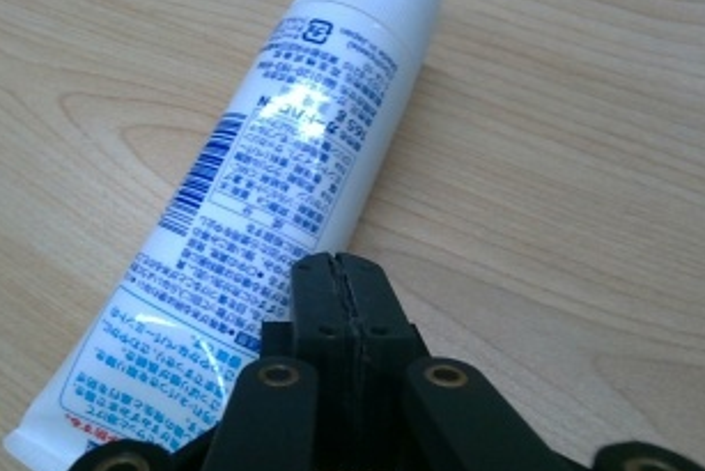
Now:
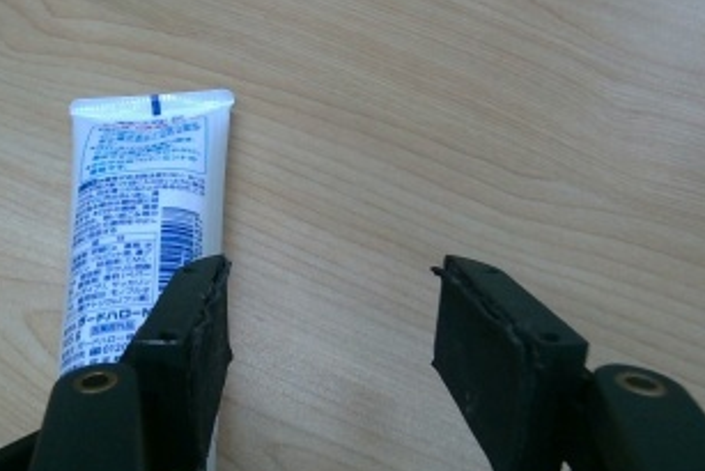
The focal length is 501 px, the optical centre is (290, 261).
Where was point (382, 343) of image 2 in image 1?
[497, 153]
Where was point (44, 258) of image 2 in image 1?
[137, 78]
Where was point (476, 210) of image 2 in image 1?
[614, 15]
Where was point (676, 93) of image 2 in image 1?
out of view
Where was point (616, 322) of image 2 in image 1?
out of view
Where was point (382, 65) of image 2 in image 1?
out of view
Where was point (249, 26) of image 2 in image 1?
out of view
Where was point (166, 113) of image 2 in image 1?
out of view
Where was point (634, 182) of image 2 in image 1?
out of view
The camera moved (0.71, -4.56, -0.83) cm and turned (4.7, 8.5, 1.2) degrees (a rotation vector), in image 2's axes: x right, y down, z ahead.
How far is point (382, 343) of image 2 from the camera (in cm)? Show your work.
Match in image 1: (497, 153)
Lens distortion: small
With the camera's turn undone = (497, 153) rotated by (-4.7, -8.5, -1.2) degrees = (410, 196)
Parallax in y = 196 - 343 = -147 px
Pixels from centre = 196 - 261 = -65 px
Depth = (focal length × move down - pixels from centre × move ahead) / parallax = (501 × (-4.56) - (-65) × (-0.83)) / (-147) = (-2284.56 - 53.95) / (-147) = -2338.51 / (-147) = 15.9 cm
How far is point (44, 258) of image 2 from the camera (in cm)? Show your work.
Match in image 1: (137, 78)
Lens distortion: small
With the camera's turn undone = (137, 78) rotated by (-4.7, -8.5, -1.2) degrees = (53, 118)
Parallax in y = 118 - 258 = -140 px
Pixels from centre = 118 - 261 = -143 px
Depth = (focal length × move down - pixels from centre × move ahead) / parallax = (501 × (-4.56) - (-143) × (-0.83)) / (-140) = (-2284.56 - 118.69) / (-140) = -2403.25 / (-140) = 17.2 cm
